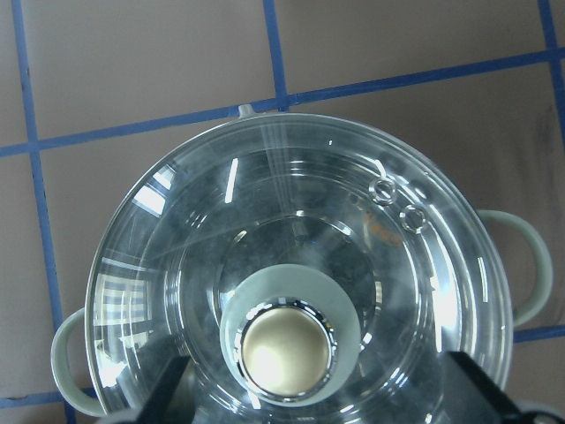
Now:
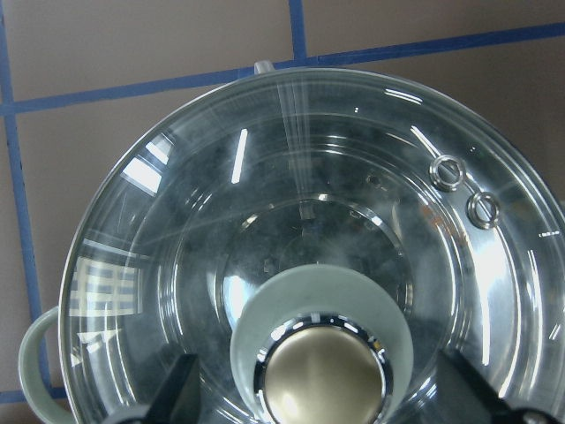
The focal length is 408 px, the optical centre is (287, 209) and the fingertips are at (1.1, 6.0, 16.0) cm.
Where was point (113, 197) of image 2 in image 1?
[125, 220]
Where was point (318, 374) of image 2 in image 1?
[279, 341]
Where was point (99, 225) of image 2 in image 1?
[114, 245]
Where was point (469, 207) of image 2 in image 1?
[400, 217]
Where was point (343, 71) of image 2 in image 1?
[308, 115]
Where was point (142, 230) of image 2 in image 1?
[149, 247]
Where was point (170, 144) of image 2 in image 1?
[173, 173]
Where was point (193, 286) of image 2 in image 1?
[194, 293]
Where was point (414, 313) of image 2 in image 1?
[384, 309]
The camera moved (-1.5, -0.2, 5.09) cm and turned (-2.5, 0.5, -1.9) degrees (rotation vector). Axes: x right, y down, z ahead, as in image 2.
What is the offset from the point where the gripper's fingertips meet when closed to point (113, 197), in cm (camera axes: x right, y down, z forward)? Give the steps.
Same point in image 1: (125, 220)
Lens distortion: small
Corrected for the turn = (125, 220) rotated by (2.5, -0.5, 1.9) degrees = (121, 197)
Shift in x = 121 − 113 = 8 px, too small to triangulate
Depth by eye ≈ 19.6 cm
Right of the camera = (x − centre x) × depth ÷ focal length = (113 − 287) × 19.6 ÷ 408 = -8.4 cm
Down from the camera = (y − centre y) × depth ÷ focal length = (197 − 209) × 19.6 ÷ 408 = -0.6 cm
From the fingertips = (right, down, depth) − fingertips = (-8.4, -0.6, 19.6) − (1.1, 6.0, 16.0) = (-9.5, -6.6, 3.6) cm
Is that point where the fingertips would close? no
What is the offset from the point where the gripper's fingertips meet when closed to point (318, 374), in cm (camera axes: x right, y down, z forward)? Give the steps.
Same point in image 1: (279, 341)
Lens distortion: small
Corrected for the turn = (279, 341) rotated by (2.5, -0.5, 1.9) degrees = (272, 321)
Shift in y = 321 − 374 = -53 px
Pixels from centre = 321 − 209 = 112 px
Depth = (focal length × move down − pixels from centre × move ahead) ÷ shift = (408 × (-0.2) − 112 × 5.09) ÷ (-53) = (-81.6 − 570.08) ÷ (-53) = -651.68 ÷ (-53) = 12.3 cm
Right of the camera = (x − centre x) × depth ÷ focal length = (318 − 287) × 12.3 ÷ 408 = 0.9 cm
Down from the camera = (y − centre y) × depth ÷ focal length = (374 − 209) × 12.3 ÷ 408 = 5.0 cm
From the fingertips = (right, down, depth) − fingertips = (0.9, 5.0, 12.3) − (1.1, 6.0, 16.0) = (-0.2, -1.0, -3.7) cm
Is that point where the fingertips would close? maybe
